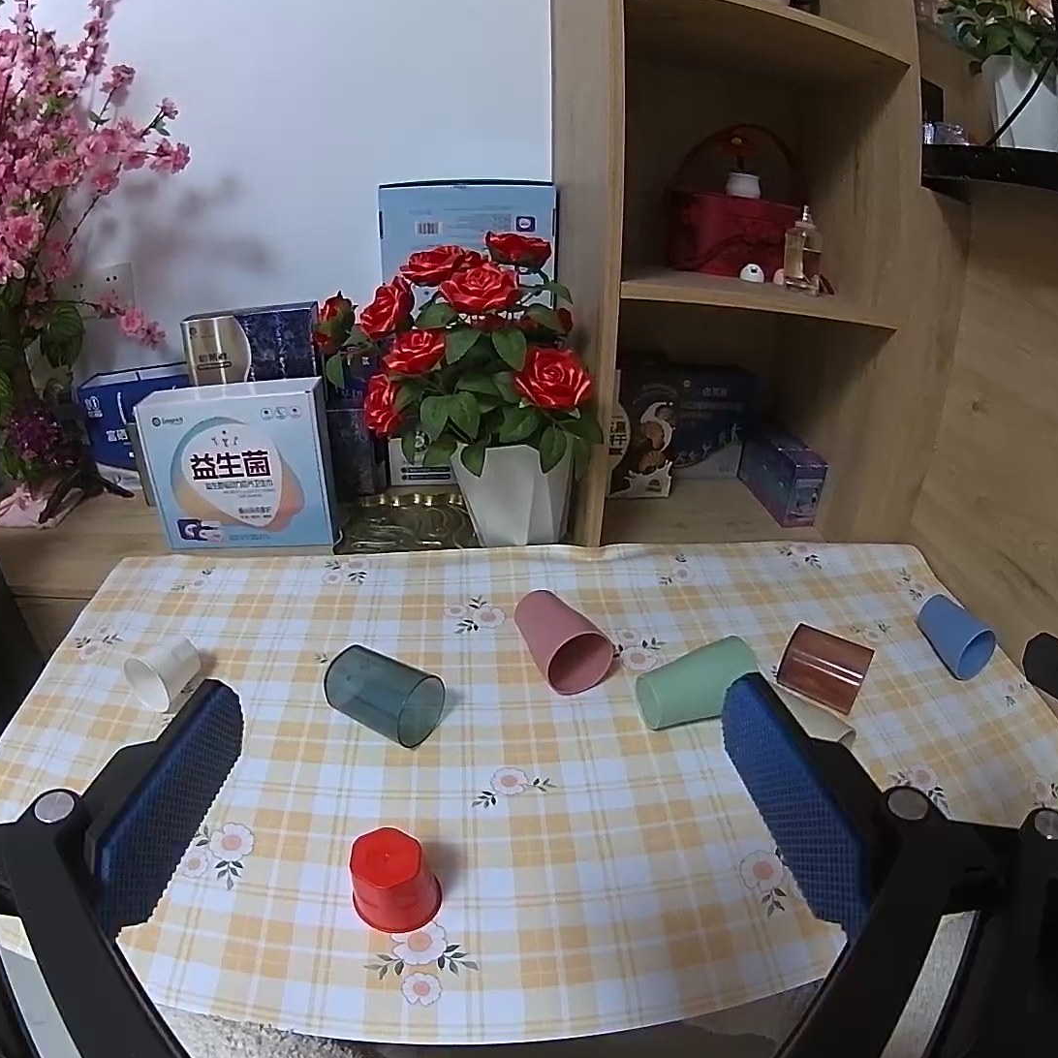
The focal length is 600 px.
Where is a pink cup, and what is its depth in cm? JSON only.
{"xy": [549, 641], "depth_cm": 54.8}
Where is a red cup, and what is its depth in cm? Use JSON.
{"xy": [393, 882], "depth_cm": 32.3}
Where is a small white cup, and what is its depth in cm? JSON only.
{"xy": [162, 671], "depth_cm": 50.6}
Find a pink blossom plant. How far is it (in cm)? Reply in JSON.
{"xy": [33, 139], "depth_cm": 60.4}
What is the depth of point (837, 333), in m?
0.777
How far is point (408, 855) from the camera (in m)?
0.341
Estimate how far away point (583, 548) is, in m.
0.771
